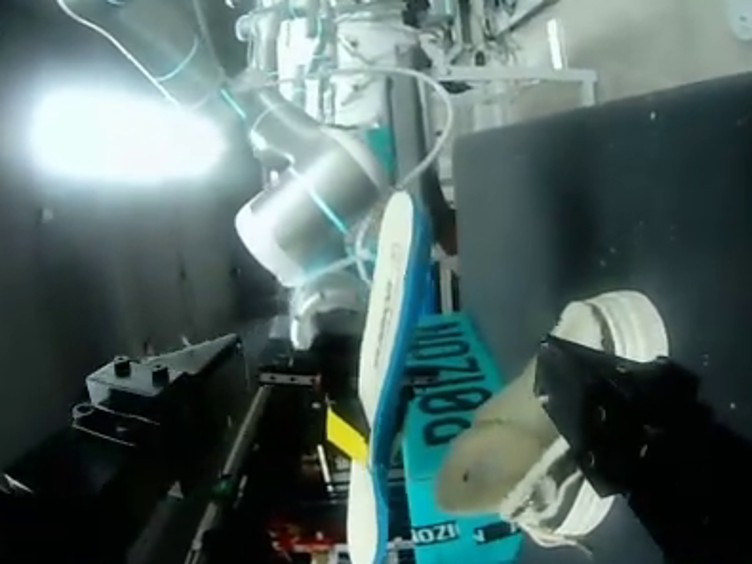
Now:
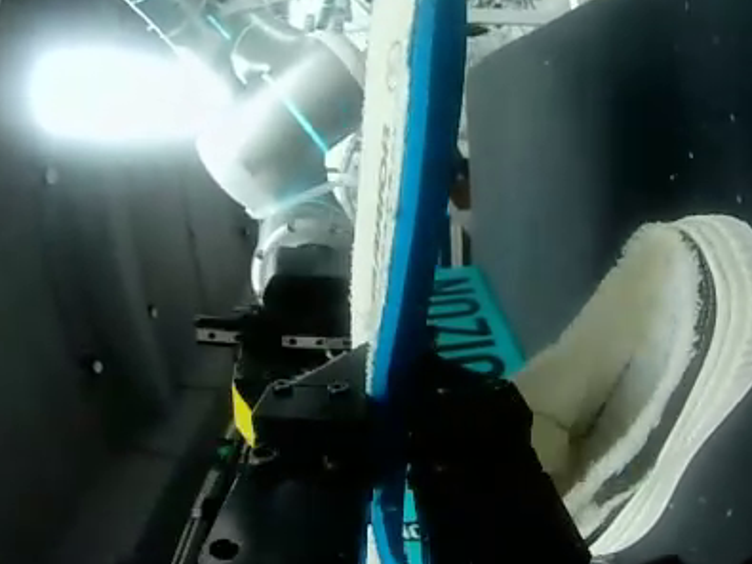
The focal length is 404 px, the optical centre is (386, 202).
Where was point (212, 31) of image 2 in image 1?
[226, 105]
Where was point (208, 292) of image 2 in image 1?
[199, 328]
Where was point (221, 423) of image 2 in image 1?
[222, 460]
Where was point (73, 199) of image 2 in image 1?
[70, 238]
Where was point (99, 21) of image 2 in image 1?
[101, 66]
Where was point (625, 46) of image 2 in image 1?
[575, 162]
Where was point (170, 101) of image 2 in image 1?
[163, 145]
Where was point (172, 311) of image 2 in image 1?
[165, 346]
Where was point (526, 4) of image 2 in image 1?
[507, 55]
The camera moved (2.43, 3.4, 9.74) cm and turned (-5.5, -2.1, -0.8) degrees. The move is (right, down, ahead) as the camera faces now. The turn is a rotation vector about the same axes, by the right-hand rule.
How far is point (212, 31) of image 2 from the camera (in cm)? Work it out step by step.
Same point in image 1: (226, 105)
Lens distortion: too large to triangulate
Depth ≈ 54.3 cm
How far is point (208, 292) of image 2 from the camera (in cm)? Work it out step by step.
Same point in image 1: (199, 328)
Lens distortion: too large to triangulate
Depth ≈ 362.7 cm
